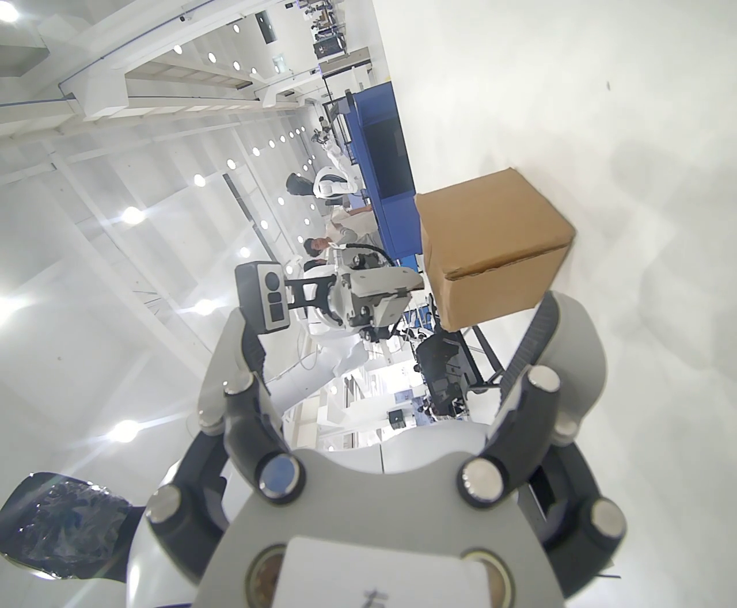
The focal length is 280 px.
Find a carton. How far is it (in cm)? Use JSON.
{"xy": [489, 242], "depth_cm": 17.0}
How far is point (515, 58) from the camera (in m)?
0.167
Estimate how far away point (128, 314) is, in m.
3.498
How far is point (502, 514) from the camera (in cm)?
5.2
